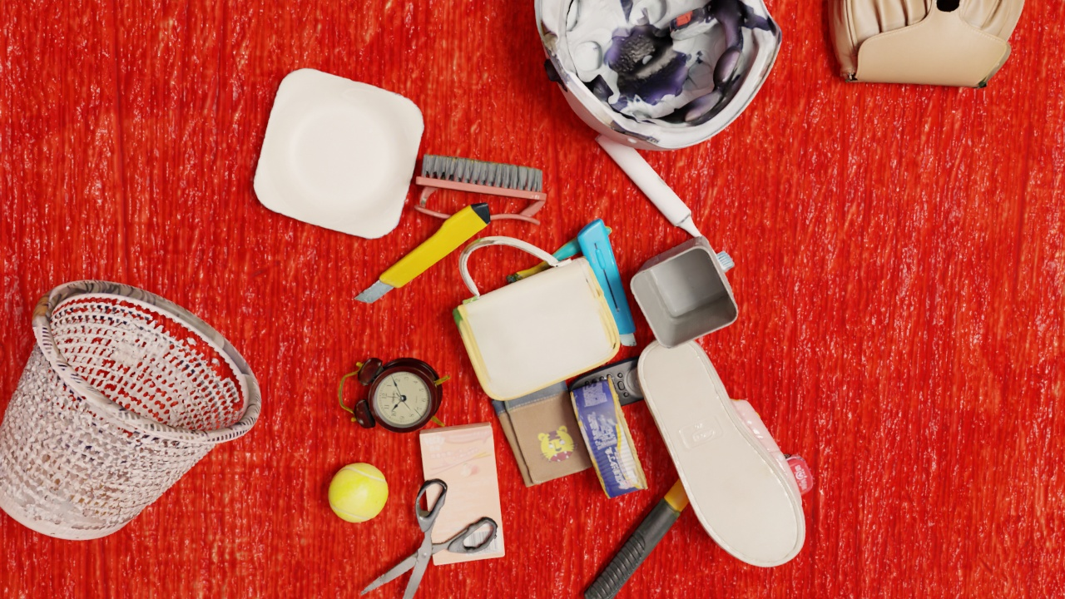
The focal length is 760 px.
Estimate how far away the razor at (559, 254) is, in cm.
87.9
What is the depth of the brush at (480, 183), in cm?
85.1
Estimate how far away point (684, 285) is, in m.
0.799
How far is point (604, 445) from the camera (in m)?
0.840
